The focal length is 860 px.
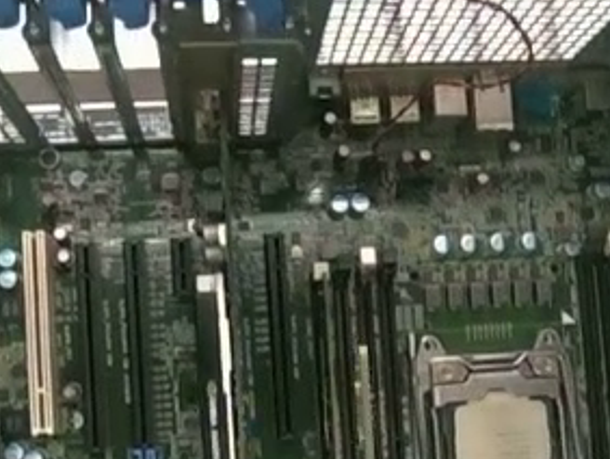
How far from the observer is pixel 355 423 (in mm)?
368

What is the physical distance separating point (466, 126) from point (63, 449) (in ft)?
0.740

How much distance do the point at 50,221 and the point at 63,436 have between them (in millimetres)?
93

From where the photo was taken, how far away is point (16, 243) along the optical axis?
0.377 m

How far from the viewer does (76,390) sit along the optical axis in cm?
36.5

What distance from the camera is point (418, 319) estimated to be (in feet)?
1.268

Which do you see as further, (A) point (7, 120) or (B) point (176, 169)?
(B) point (176, 169)

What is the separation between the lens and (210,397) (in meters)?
0.312

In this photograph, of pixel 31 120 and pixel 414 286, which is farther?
pixel 414 286

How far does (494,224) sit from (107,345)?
0.183 metres

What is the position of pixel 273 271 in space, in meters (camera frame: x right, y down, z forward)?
(-0.014, 0.019, 0.378)

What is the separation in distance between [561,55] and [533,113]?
1.70 inches

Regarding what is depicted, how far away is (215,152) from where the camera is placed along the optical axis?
0.388 m

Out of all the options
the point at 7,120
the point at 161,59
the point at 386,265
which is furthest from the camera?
the point at 386,265

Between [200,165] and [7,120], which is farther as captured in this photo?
[200,165]

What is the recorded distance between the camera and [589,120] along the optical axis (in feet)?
1.334

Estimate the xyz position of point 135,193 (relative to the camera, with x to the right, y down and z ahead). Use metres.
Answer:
(-0.075, -0.015, 0.387)

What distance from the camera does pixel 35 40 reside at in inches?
11.21

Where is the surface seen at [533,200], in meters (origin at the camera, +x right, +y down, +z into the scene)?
(0.107, -0.013, 0.403)

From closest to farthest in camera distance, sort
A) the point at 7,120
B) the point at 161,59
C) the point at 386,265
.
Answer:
the point at 161,59, the point at 7,120, the point at 386,265

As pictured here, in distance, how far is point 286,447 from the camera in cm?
37.0

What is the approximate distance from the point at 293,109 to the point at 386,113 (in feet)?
0.140

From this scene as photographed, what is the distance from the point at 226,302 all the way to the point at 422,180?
0.122 m
